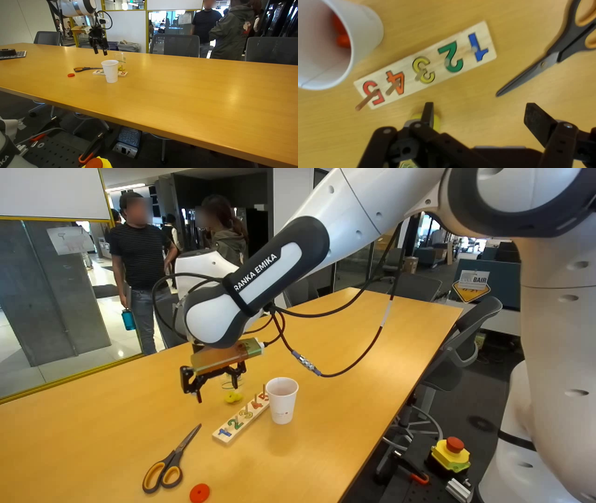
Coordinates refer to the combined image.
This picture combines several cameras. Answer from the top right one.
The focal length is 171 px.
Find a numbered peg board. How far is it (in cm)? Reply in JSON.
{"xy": [435, 63], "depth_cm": 24.9}
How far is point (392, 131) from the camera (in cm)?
10.7
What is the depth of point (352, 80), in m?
0.28
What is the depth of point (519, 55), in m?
0.25
